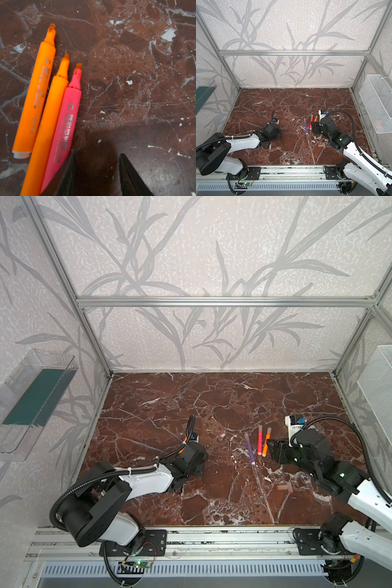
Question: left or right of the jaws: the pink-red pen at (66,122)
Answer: left

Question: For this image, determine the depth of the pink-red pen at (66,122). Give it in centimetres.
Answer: 9 cm

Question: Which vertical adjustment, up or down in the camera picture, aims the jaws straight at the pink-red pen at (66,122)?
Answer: up

